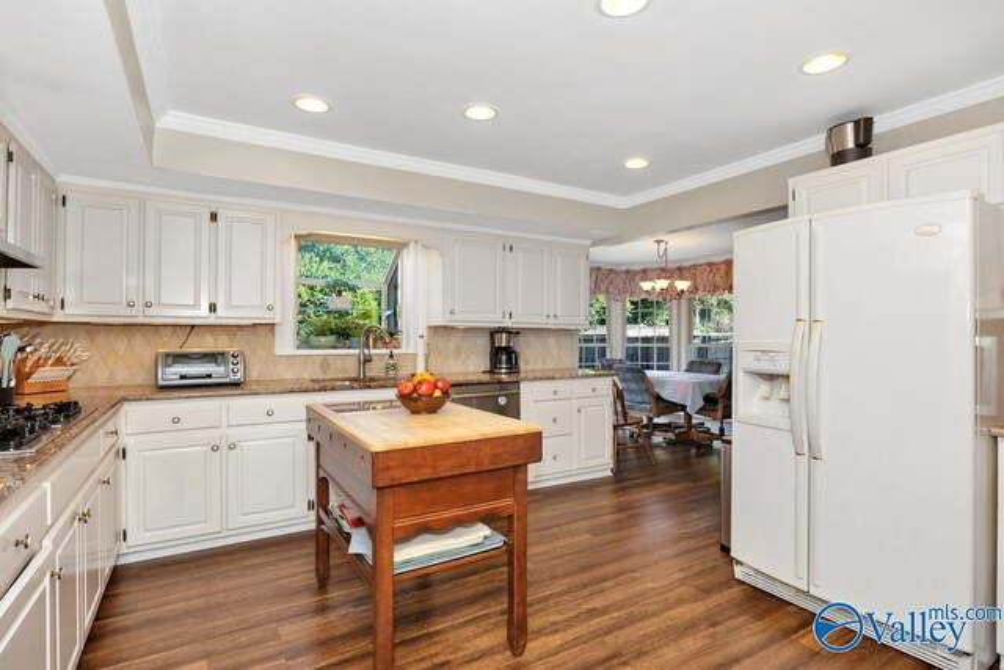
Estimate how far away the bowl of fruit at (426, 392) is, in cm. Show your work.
Edge pixels: (396, 392), (450, 392)
True size ≈ 23.7 cm
Size in the image = 450 − 396 = 54 px
Focal length ≈ 530 px
Depth = focal length × true size / size in the image = 530 × 23.7 / 54 = 232.6 cm
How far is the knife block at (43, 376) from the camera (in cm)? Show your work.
Edge pixels: (15, 370), (78, 369)
True size ≈ 33.7 cm
Size in the image = √((78 − 15)² + (370 − 369)²) = 63 px
Depth = focal length × true size / size in the image = 530 × 33.7 / 63 = 283.5 cm
